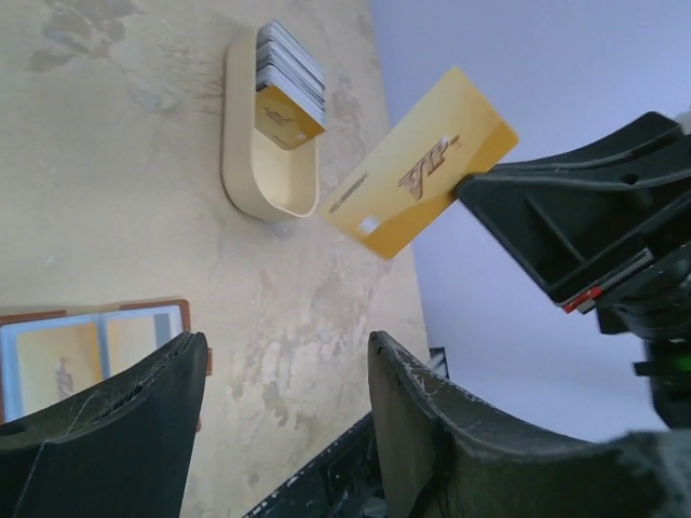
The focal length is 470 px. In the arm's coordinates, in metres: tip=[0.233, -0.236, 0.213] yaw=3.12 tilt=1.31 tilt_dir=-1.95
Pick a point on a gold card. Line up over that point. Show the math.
Gold card: at (418, 162)
Spot straight below the gripper: (24, 367)
Gap right in the picture ≈ 0.062 m
Gap up in the picture ≈ 0.085 m
Picture right, in the arm's axes = (cos(yaw), sin(yaw)) = (cos(3.12), sin(3.12)) = (-1.000, 0.022)
Picture up, in the arm's axes = (-sin(yaw), cos(yaw)) = (-0.022, -1.000)
Move = gap right × picture right + gap up × picture up = 0.062 × (-1.000, 0.022) + 0.085 × (-0.022, -1.000) = (-0.064, -0.084) m
New position = tip + move = (0.233, -0.236) + (-0.064, -0.084) = (0.169, -0.320) m
Distance to move = √((-0.064)² + (-0.084)²) = 0.106 m
Lined up before moving (within 0.02 m)? 0.106 ≥ 0.02, so no
